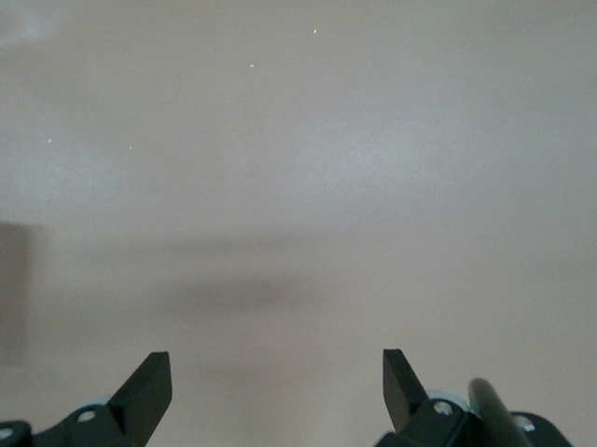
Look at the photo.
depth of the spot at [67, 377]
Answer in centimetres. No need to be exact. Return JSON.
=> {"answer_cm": 65}
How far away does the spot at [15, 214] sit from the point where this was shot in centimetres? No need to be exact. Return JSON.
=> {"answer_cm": 62}
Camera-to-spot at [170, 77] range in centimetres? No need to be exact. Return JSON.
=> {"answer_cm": 59}
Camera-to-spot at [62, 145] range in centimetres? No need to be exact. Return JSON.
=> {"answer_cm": 61}
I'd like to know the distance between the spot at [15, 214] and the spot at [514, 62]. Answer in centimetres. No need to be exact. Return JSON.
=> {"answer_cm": 87}
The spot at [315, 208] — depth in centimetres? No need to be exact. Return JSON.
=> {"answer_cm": 60}
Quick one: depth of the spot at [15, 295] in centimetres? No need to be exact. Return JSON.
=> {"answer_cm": 64}
